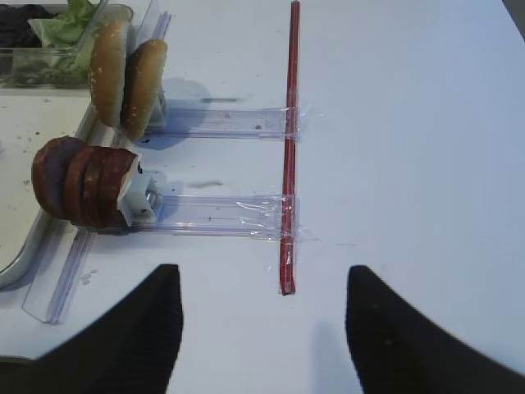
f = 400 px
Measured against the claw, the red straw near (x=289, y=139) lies right.
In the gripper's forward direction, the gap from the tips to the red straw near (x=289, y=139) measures 10.1 in.
